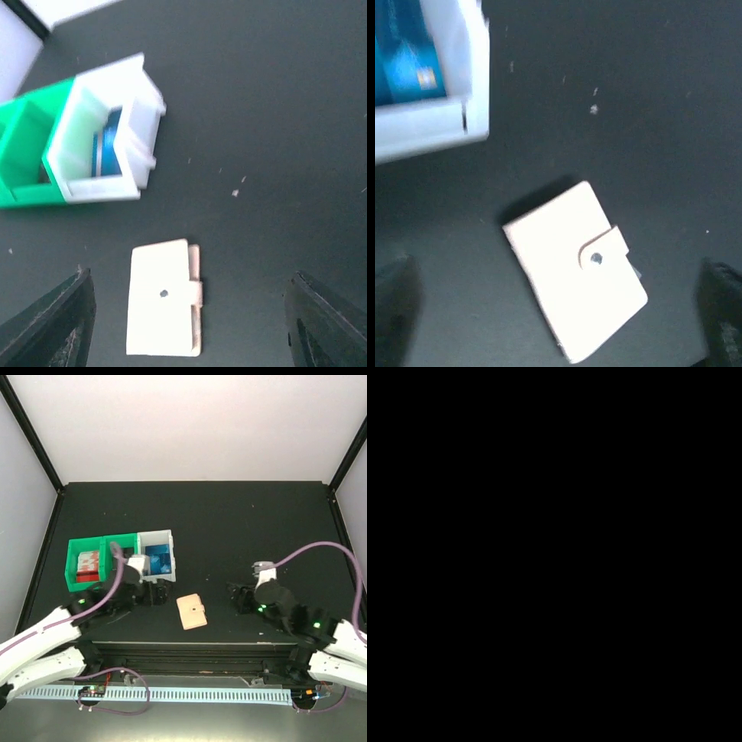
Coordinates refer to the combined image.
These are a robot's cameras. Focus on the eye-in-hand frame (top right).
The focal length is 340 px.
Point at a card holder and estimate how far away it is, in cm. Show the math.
Pixel: (579, 293)
Endpoints: (545, 204), (613, 334)
Apparent span = sqrt((613 - 545)^2 + (334 - 204)^2) = 147 px
Actual span ≈ 11.0 cm
Depth = focal length * actual span / apparent span = 340 * 11.0 / 147 = 25.4 cm
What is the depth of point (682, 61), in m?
0.387
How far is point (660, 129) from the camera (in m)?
0.345
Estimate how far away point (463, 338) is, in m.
0.221
